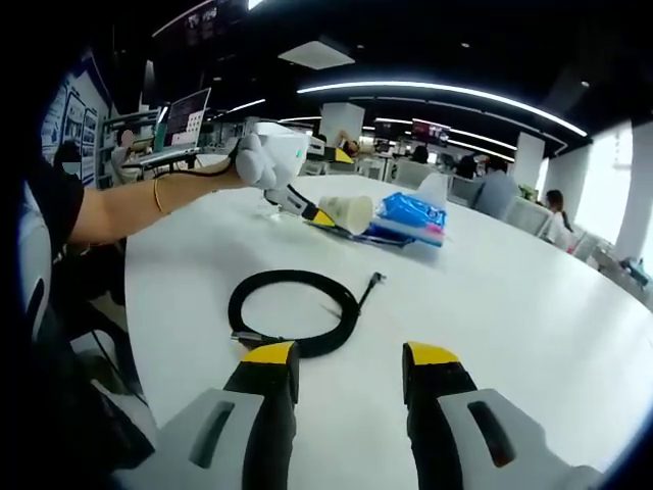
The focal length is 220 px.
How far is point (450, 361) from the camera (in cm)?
8.1
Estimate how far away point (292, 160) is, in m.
0.213
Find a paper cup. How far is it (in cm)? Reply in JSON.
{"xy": [352, 213], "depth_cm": 36.2}
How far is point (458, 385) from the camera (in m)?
0.063
